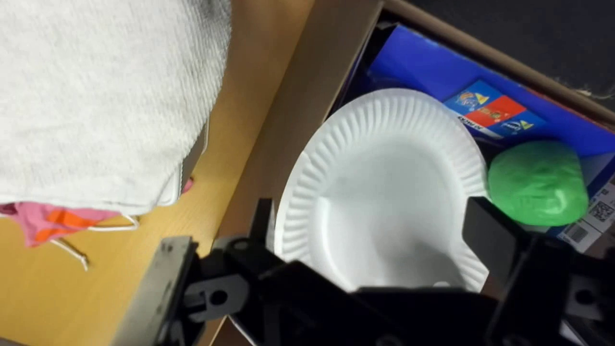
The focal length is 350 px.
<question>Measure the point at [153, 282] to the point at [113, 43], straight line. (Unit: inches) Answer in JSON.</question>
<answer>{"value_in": 10.8}</answer>
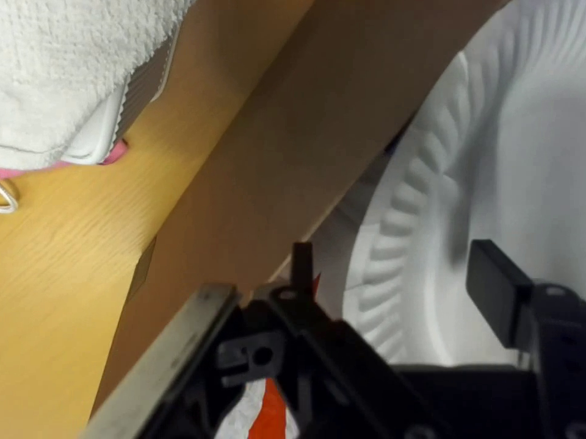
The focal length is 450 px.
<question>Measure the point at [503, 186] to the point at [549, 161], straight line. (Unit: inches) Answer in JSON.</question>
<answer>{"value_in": 1.3}</answer>
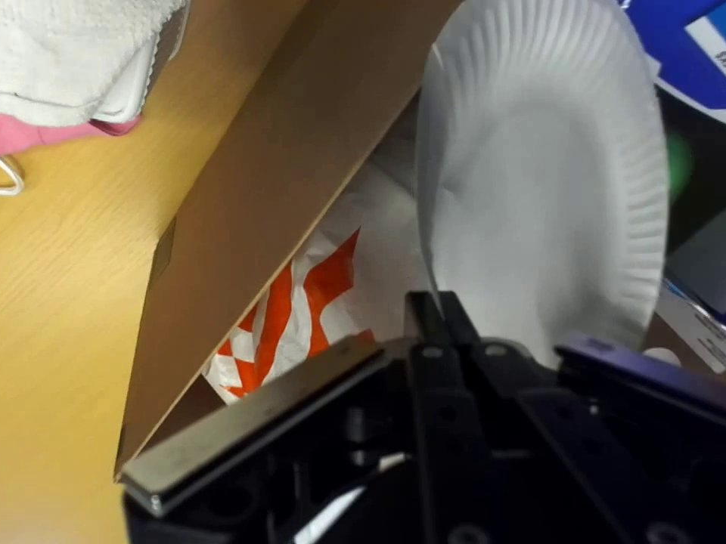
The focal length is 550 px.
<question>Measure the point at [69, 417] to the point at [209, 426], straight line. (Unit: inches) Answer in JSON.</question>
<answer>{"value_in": 26.2}</answer>
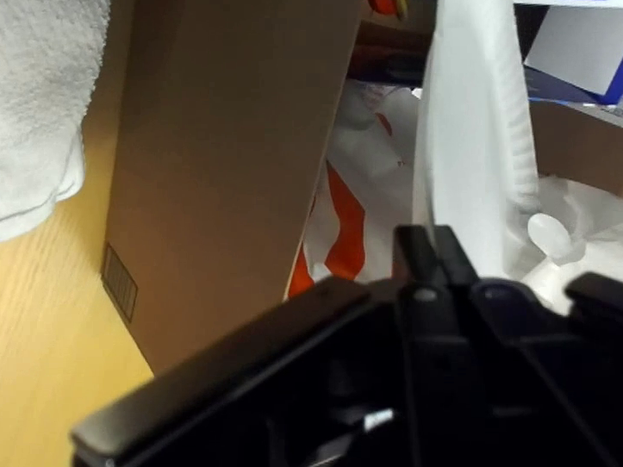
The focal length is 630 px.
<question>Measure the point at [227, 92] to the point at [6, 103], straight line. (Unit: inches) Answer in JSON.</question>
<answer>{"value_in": 5.1}</answer>
